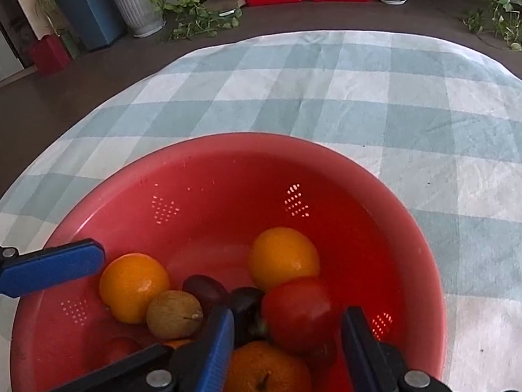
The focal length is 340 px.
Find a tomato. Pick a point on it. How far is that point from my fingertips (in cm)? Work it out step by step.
Where the fingertips would meet: at (288, 323), depth ≈ 12.9 cm
Tomato: at (300, 315), depth ≈ 13.4 cm
Ahead = object depth − fingertip depth = 13.4 − 12.9 = 0.5 cm
Right of the fingertips ≈ 0.5 cm
Down from the fingertips ≈ -0.2 cm
Distance = √(ahead² + right² + down²) = √(0.5² + 0.5² + (-0.2)²) = 0.7 cm
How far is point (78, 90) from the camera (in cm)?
163.9
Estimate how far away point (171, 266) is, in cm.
19.9
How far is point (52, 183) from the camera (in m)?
0.280
